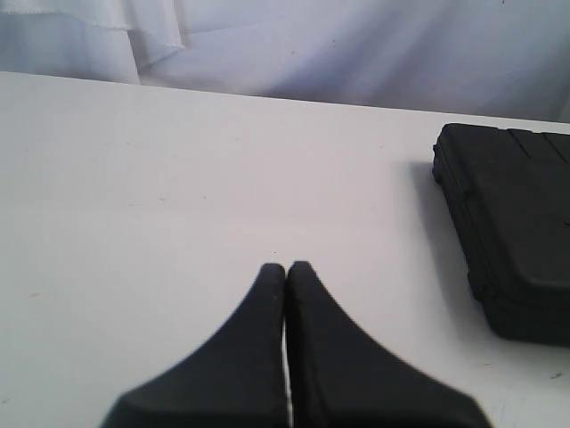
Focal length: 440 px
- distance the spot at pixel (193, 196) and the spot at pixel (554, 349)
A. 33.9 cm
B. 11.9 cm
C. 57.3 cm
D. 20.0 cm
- A
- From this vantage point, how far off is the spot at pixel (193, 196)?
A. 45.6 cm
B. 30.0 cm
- A
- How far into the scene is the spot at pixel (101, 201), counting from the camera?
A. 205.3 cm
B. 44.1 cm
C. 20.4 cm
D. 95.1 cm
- B
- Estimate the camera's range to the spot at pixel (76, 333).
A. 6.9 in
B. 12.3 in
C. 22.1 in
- B
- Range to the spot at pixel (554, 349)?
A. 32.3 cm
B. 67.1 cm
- A
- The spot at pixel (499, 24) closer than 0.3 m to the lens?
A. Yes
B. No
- B
